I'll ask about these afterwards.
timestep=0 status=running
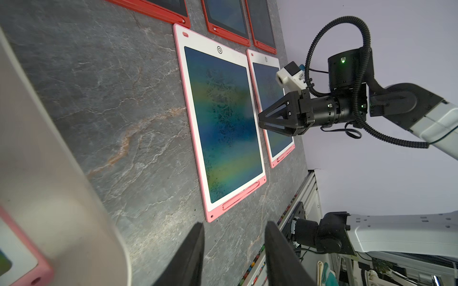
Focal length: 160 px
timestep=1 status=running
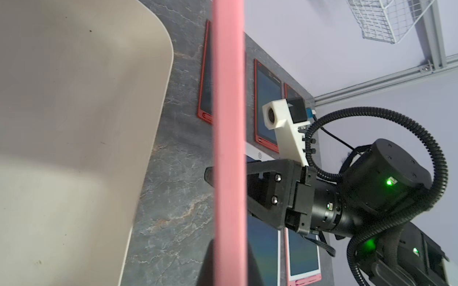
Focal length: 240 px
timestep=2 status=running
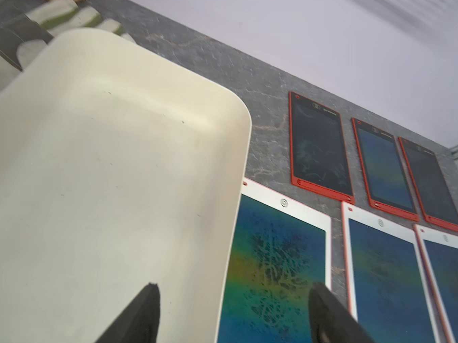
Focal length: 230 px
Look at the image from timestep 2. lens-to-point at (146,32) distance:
42.3 cm
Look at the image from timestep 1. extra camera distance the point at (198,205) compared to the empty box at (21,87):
17.4 cm
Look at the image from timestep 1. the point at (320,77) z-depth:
87.4 cm
